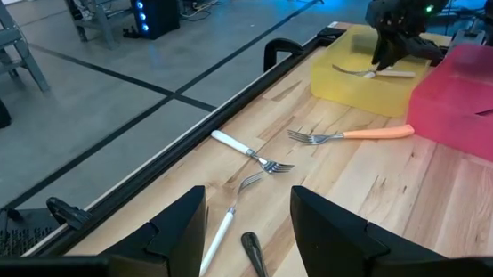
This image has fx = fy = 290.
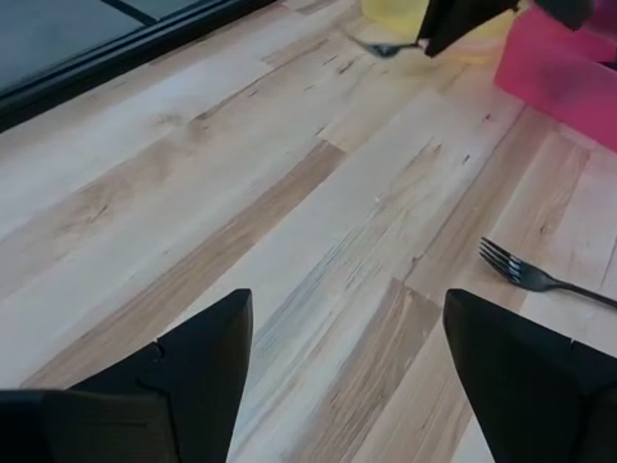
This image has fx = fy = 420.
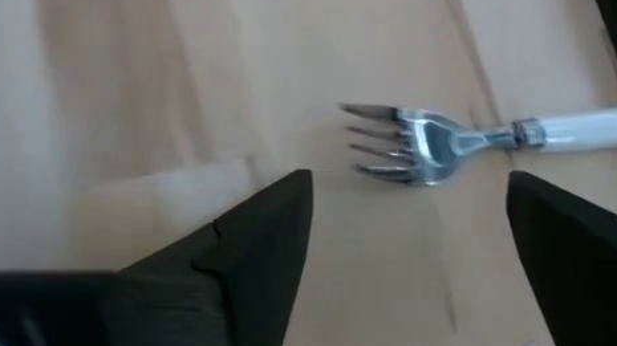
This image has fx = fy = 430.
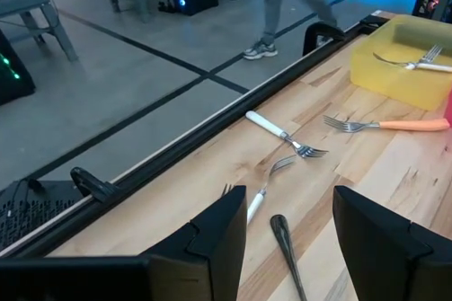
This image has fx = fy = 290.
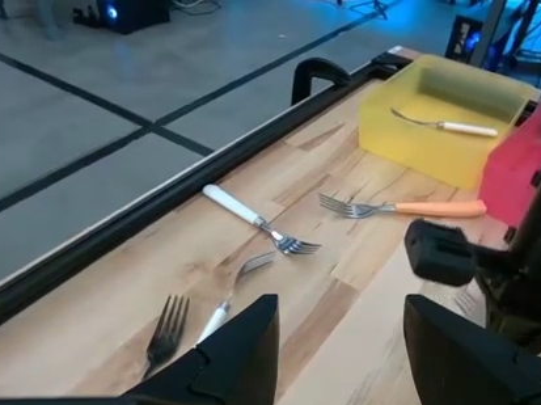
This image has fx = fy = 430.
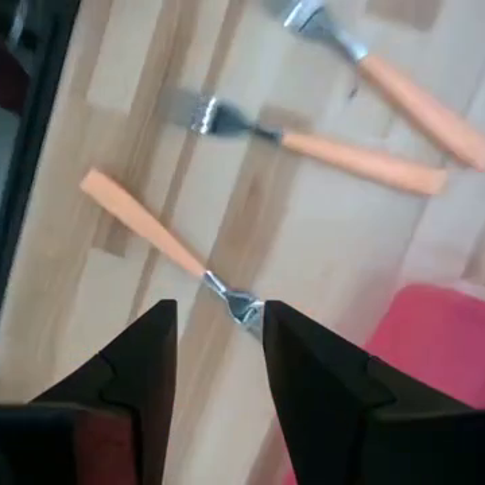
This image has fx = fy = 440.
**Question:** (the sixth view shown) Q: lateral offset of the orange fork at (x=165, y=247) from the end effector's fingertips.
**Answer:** Left by 2.0 cm.

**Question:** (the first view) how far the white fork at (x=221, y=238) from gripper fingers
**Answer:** 26.7 cm.

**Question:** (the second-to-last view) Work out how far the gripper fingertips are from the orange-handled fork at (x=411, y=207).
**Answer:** 40.6 cm.

